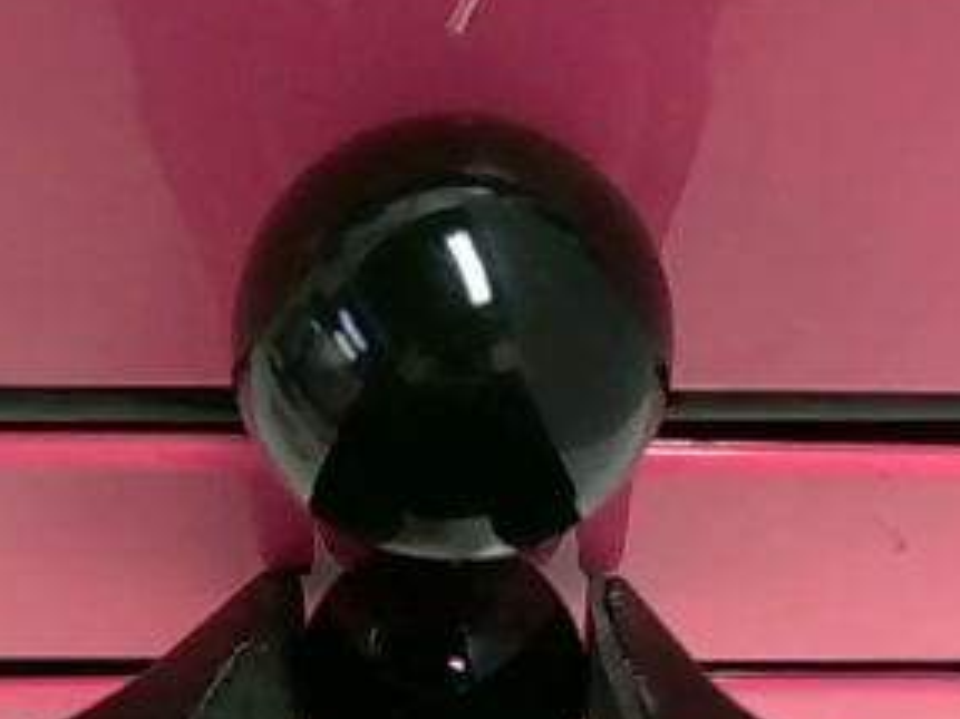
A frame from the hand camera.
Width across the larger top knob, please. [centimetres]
3.4 cm
